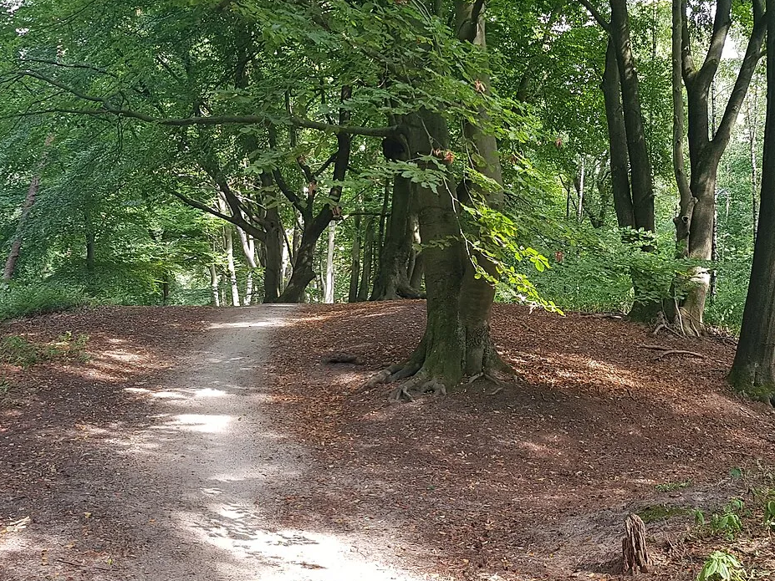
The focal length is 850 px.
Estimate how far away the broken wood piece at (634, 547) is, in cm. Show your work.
Endpoints: (634, 514), (637, 573)
Real span ≈ 37.1 cm
Apparent span = √((637 − 634)² + (573 − 514)²) = 59 px
Depth = focal length × real span ÷ apparent span = 850 × 37.1 ÷ 59 = 534.5 cm
